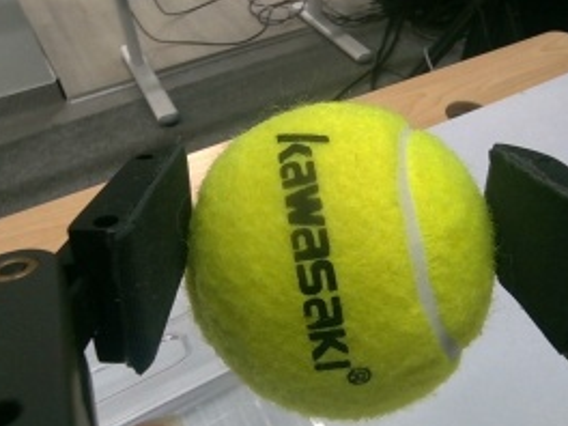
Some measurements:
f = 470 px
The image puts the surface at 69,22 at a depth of 7.1 ft.
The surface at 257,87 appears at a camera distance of 5.8 ft.
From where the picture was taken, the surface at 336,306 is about 0.2 ft away.
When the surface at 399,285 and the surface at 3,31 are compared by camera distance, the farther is the surface at 3,31.
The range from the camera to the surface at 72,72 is 6.1 ft.
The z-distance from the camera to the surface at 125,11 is 5.5 ft.
